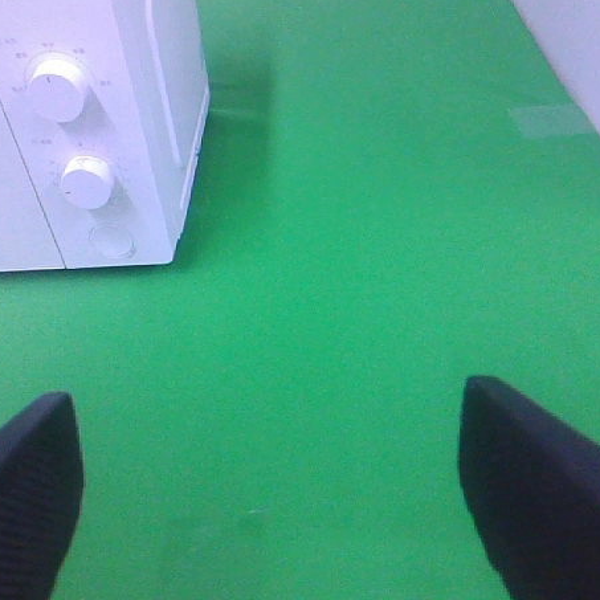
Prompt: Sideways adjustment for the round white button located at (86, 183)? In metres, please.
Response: Left by 0.113 metres

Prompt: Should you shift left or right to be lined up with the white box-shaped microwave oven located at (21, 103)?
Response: Left

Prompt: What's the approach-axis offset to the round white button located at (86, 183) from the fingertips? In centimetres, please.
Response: Roughly 35.9 centimetres

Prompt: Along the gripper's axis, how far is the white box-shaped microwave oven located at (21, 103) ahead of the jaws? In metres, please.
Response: Roughly 0.355 metres

